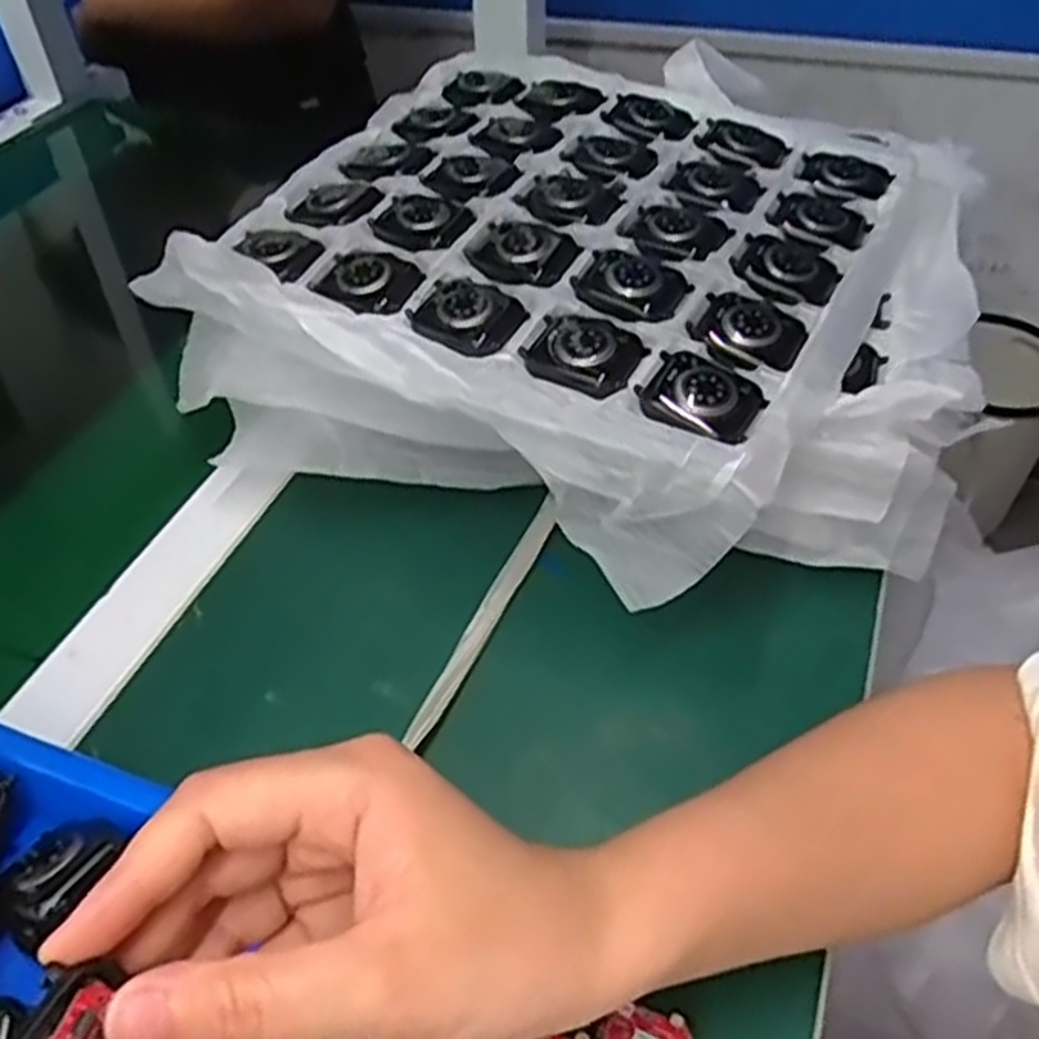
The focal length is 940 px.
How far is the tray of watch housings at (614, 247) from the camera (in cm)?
45.0
